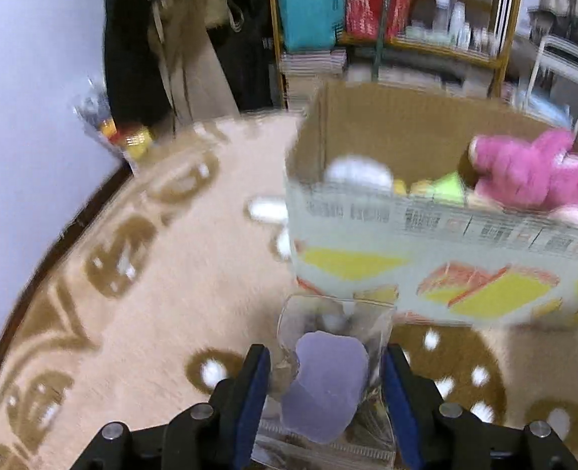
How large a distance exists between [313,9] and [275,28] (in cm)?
14.3

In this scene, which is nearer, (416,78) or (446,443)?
(446,443)

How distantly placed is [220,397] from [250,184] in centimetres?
25.9

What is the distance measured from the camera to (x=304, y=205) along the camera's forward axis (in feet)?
0.44

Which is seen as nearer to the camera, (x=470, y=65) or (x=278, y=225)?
(x=278, y=225)

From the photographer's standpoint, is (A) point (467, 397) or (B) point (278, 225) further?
(B) point (278, 225)

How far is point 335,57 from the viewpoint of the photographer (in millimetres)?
814

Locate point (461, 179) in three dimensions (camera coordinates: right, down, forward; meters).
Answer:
(0.159, -0.056, 0.255)

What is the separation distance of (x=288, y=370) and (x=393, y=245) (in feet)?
0.25

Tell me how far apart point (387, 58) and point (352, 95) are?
0.79 metres

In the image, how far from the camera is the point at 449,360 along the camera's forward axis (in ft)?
0.59

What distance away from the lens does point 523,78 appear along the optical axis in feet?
2.22

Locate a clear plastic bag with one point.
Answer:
(330, 452)

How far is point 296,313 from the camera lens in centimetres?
12.8

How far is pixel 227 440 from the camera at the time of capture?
0.209 ft

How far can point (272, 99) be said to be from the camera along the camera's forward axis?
1014 millimetres

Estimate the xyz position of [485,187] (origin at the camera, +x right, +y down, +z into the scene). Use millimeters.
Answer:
(166, -46, 225)

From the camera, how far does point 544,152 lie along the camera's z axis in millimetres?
175
